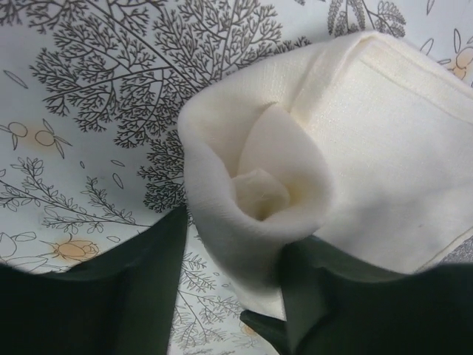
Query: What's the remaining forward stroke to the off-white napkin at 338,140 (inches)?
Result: To be level with the off-white napkin at 338,140, the gripper must still advance 0.7 inches.
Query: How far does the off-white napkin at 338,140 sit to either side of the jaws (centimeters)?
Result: The side offset from the fingertips to the off-white napkin at 338,140 works out to 5.1 centimeters right.
